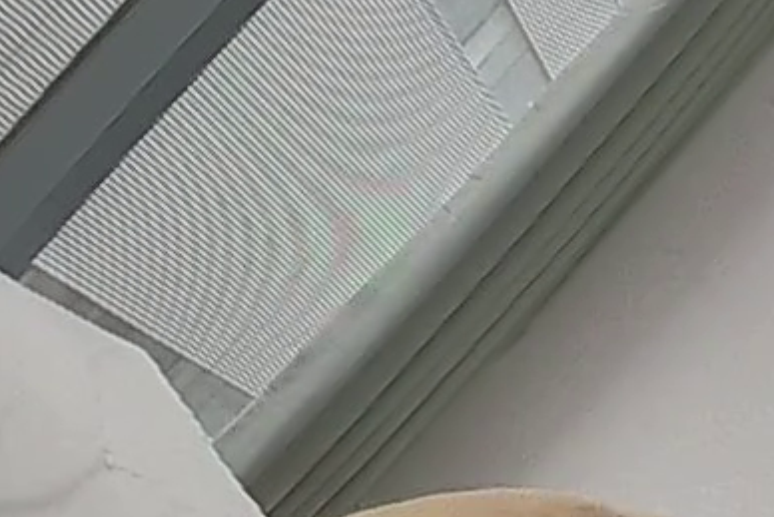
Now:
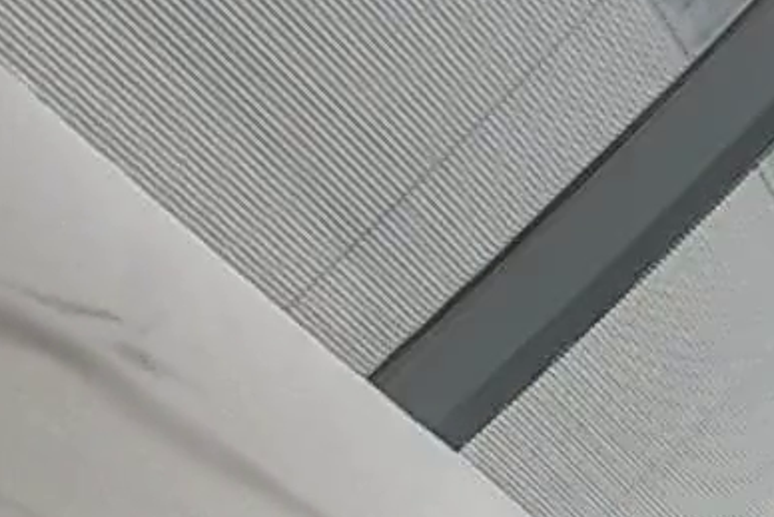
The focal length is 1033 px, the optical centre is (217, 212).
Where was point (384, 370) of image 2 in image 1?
out of view
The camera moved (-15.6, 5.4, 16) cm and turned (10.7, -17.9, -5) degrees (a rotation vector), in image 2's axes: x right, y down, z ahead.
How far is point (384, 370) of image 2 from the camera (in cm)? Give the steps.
Match in image 1: out of view, so can't triangulate
Depth ≈ 144.1 cm
